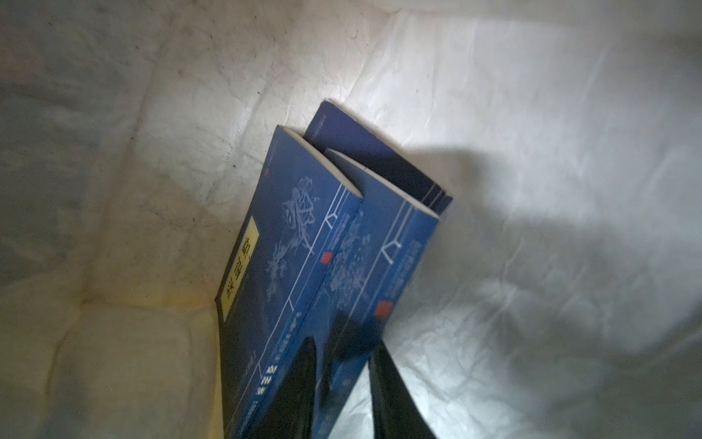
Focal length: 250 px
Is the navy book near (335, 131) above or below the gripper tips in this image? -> Above.
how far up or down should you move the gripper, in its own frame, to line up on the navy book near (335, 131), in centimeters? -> Up 6.2 centimeters.
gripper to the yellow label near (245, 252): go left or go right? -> Left.
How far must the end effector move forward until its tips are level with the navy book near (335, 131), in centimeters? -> 9.9 centimeters.
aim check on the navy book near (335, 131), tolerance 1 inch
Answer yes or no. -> No.
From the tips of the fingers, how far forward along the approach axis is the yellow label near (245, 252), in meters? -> 0.089 meters.
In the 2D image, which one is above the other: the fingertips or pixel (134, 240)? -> Pixel (134, 240).
